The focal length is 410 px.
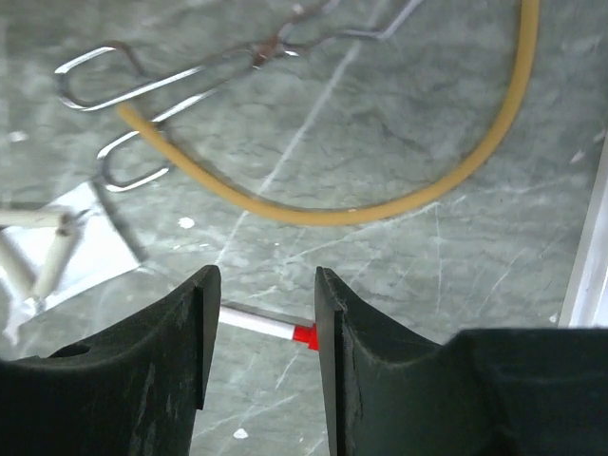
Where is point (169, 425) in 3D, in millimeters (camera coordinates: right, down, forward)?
(-28, 41, 85)

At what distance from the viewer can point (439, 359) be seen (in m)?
0.040

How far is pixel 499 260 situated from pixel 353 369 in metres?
0.196

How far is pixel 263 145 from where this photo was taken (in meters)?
0.226

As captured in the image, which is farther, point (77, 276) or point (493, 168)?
point (77, 276)

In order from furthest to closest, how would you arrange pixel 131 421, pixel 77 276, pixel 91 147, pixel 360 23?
pixel 77 276
pixel 91 147
pixel 360 23
pixel 131 421

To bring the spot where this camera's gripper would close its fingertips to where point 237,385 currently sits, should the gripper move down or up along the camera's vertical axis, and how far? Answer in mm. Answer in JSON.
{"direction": "down", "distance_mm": 89}

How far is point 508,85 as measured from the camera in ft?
0.684

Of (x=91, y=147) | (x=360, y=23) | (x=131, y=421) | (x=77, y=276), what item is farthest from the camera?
(x=77, y=276)

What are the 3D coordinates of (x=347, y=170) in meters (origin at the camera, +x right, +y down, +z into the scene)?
(0.023, -0.031, 0.227)

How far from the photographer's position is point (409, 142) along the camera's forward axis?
221mm

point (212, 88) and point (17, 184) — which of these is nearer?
point (212, 88)

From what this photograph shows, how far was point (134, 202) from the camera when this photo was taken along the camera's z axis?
0.242 meters

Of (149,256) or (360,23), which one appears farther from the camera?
(149,256)

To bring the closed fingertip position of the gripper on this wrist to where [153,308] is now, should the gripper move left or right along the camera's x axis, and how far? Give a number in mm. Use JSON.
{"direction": "left", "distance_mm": 24}

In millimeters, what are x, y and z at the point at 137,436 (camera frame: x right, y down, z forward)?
(-28, 35, 67)

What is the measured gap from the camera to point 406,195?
0.228 m

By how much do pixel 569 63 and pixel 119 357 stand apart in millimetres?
233

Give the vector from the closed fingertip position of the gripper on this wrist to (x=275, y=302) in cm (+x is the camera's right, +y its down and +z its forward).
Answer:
(-0.5, 2.8, 10.7)

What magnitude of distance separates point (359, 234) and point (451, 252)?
0.053 m

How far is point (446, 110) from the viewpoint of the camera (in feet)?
0.703

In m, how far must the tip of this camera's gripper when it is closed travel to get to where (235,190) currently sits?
0.096

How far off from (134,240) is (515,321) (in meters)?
0.235

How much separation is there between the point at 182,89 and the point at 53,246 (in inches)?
5.01

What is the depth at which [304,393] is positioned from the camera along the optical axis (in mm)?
276

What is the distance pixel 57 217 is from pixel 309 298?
160 millimetres

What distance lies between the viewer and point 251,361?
271 mm
